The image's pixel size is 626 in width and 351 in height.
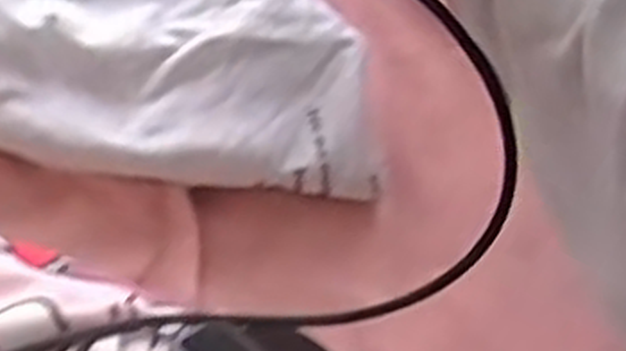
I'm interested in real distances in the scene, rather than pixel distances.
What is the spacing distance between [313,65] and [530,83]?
0.257 m

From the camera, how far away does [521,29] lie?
1.068ft

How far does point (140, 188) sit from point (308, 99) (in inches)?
4.00

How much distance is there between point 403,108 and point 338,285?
119 mm

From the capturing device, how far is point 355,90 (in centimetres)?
57.2

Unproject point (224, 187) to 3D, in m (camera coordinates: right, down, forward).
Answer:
(-0.048, 0.006, 0.563)

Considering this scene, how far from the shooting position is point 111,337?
0.394 meters

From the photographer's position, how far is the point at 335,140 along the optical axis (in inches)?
22.22

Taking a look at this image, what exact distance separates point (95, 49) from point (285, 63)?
10.2 cm

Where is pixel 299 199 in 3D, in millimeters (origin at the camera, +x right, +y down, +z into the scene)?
(-7, 13, 573)

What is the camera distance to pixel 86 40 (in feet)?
1.799

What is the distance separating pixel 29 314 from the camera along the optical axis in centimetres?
39.4

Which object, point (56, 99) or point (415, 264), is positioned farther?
point (415, 264)

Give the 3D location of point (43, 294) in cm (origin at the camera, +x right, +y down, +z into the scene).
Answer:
(-10.3, 4.6, 40.2)

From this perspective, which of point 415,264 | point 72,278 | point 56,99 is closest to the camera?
point 72,278

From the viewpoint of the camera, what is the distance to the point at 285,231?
1.852 feet

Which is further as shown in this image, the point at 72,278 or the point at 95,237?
the point at 95,237

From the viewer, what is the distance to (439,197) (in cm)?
60.3

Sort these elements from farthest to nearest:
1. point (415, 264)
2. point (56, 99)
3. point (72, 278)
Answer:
point (415, 264), point (56, 99), point (72, 278)

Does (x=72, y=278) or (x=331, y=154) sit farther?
(x=331, y=154)

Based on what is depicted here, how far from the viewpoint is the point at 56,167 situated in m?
0.540

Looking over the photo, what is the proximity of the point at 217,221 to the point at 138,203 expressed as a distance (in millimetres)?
43
